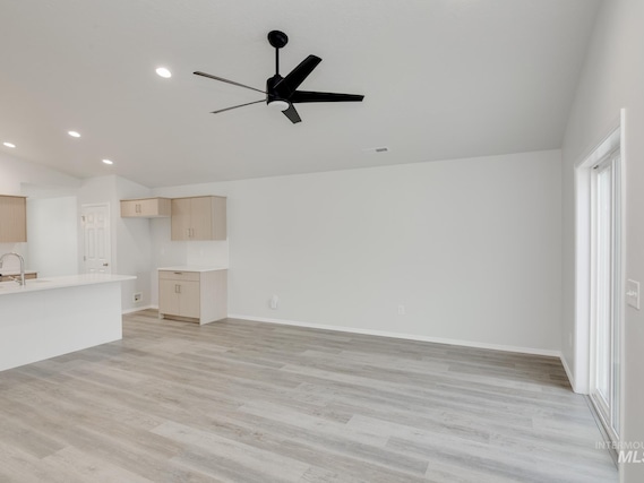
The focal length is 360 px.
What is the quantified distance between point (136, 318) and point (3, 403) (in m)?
3.28

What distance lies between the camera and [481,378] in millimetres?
3627

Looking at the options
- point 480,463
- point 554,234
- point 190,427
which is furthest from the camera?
point 554,234

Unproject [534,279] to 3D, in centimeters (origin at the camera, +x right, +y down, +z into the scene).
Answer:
(255, 46, 434)

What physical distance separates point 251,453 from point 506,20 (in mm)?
3437

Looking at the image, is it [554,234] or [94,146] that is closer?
[554,234]

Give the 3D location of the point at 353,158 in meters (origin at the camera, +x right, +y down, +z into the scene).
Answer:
(0.44, -1.15, 5.00)

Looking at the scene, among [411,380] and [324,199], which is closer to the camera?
[411,380]

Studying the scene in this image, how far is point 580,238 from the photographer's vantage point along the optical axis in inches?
129

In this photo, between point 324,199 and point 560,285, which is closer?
point 560,285

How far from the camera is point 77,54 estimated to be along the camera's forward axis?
3.25 meters

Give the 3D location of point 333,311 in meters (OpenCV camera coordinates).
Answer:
(0.17, 1.08, 5.53)

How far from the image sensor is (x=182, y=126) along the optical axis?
448cm

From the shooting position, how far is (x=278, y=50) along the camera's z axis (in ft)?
9.70

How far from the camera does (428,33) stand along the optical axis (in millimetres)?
2684

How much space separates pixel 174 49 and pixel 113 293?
346 centimetres

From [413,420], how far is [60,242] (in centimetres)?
852

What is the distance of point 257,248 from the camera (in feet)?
20.1

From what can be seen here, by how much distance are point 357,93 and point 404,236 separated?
221cm

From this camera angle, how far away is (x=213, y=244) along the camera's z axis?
260 inches

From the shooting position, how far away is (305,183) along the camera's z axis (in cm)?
572

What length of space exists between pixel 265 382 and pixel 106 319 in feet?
9.10

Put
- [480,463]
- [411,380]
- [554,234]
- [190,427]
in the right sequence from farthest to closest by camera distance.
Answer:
[554,234], [411,380], [190,427], [480,463]
